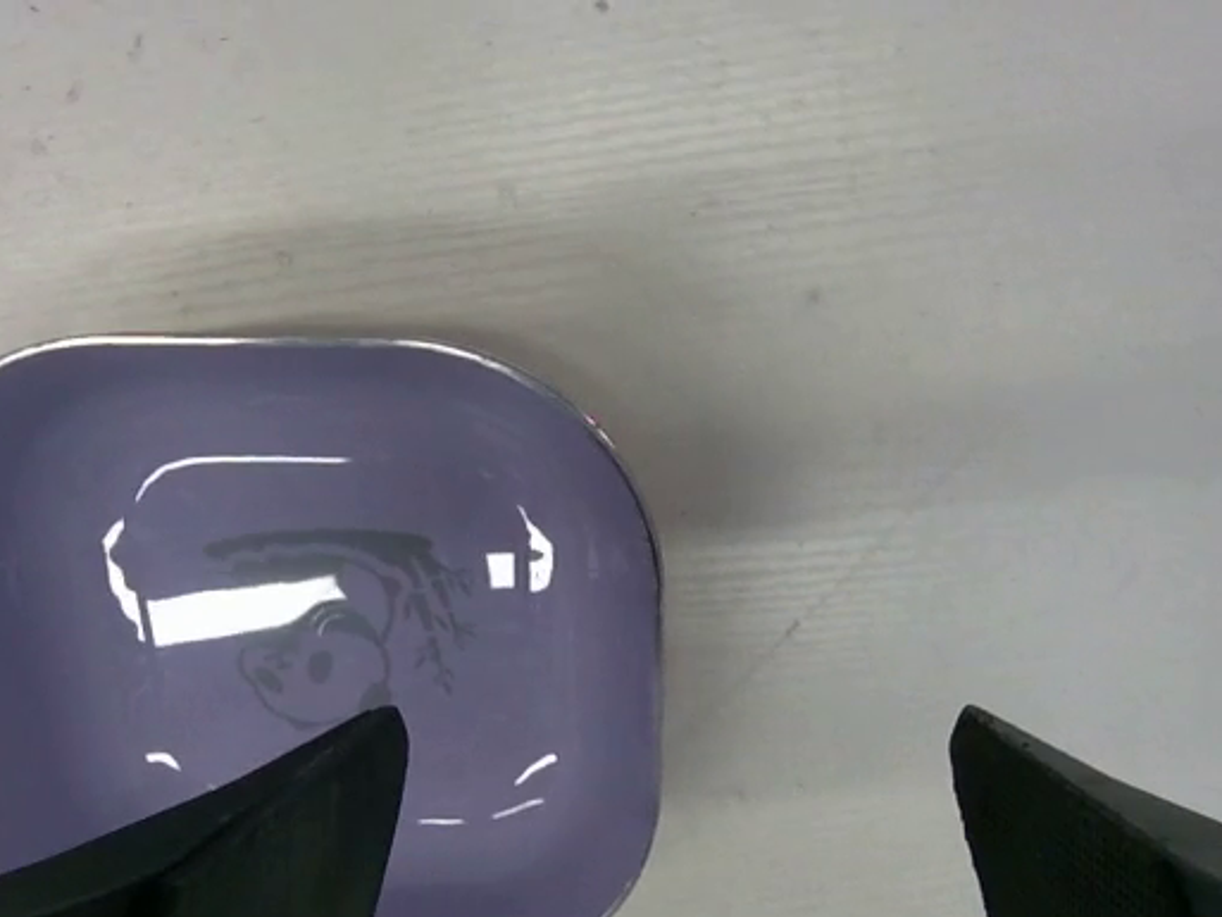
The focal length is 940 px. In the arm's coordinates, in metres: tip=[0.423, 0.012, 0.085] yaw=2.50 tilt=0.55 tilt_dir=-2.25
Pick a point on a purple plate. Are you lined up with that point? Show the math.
Purple plate: pixel (186, 553)
Spot straight below the gripper: (665, 582)
Error right in the image ~ -0.100 m
Error up in the image ~ 0.007 m
Image right, in the arm's axes = (cos(yaw), sin(yaw)) = (cos(2.50), sin(2.50)) = (-0.801, 0.598)
Image up, in the arm's axes = (-sin(yaw), cos(yaw)) = (-0.598, -0.801)
Move = error right * image right + error up * image up = -0.100 * (-0.801, 0.598) + 0.007 * (-0.598, -0.801) = (0.076, -0.065) m
Goal = tip + move = (0.423, 0.012) + (0.076, -0.065) = (0.499, -0.053) m
Length of the move = sqrt(0.076**2 + (-0.065)**2) = 0.100 m
Lined up (within 0.02 m)? 0.100 >= 0.02, so no
